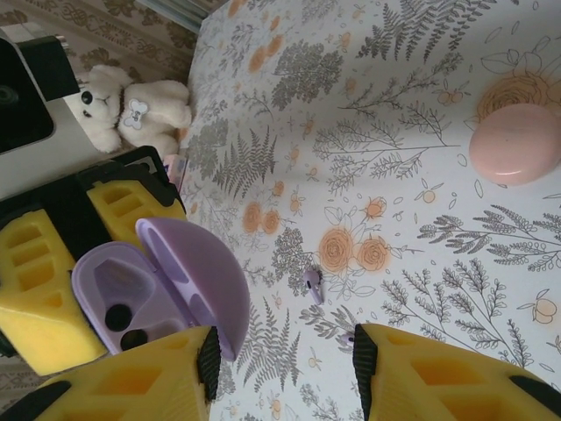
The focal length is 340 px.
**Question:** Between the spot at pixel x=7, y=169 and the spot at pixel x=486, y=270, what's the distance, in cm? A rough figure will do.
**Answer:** 26

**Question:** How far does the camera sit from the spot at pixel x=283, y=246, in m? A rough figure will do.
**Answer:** 0.37

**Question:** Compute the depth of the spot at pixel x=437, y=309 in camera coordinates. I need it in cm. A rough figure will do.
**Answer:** 23

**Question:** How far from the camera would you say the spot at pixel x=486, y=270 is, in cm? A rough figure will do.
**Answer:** 21

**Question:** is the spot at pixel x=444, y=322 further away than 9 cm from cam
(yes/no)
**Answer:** yes

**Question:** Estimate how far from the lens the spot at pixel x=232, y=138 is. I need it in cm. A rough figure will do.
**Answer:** 51

